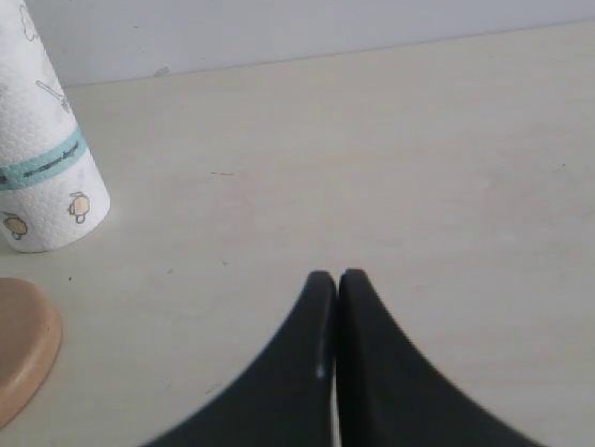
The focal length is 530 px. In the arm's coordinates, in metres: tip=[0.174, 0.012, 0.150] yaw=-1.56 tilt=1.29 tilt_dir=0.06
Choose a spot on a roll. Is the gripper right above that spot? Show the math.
Roll: pixel (37, 146)
Spot straight below the gripper: below the image
Offset right in the image ≈ -0.229 m
Offset up in the image ≈ 0.239 m
Image right, in the arm's axes = (cos(yaw), sin(yaw)) = (cos(-1.56), sin(-1.56)) = (0.011, -1.000)
Image up, in the arm's axes = (-sin(yaw), cos(yaw)) = (1.000, 0.011)
Move = offset right × image right + offset up × image up = -0.229 × (0.011, -1.000) + 0.239 × (1.000, 0.011) = (0.236, 0.232) m
Target = tip + move = (0.174, 0.012) + (0.236, 0.232) = (0.410, 0.244) m
Distance to move = √(0.236² + 0.232²) = 0.331 m
Lined up (within 0.02 m)? 0.331 ≥ 0.02, so no
